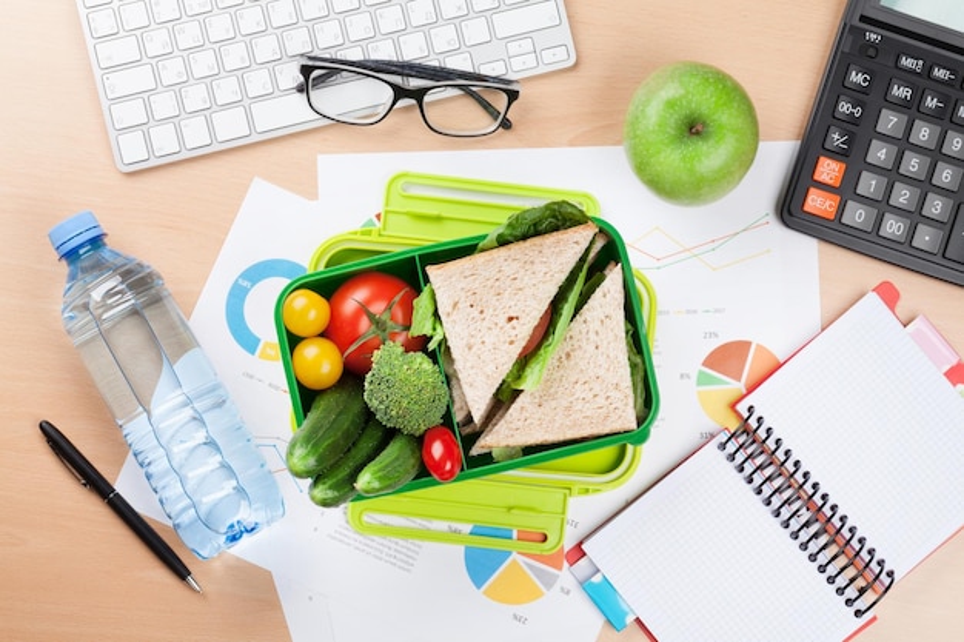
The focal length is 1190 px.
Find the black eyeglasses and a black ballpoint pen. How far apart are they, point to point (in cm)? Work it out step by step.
Black eyeglasses: at (407, 83), depth ≈ 67.9 cm
Black ballpoint pen: at (114, 501), depth ≈ 69.9 cm
Difference across the image ≈ 29.6 cm
Depth difference = 69.9 − 67.9 = 2.0 cm
Total distance = √(difference across the image² + depth difference²) = √(29.6² + 2.0²) = 29.7 cm
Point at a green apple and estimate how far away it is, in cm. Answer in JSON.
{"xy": [690, 133], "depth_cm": 65.5}
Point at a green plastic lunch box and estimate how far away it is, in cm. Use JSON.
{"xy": [482, 481], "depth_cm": 70.5}
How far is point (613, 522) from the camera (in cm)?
69.9
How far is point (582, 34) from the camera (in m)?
0.700
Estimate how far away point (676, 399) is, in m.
0.707
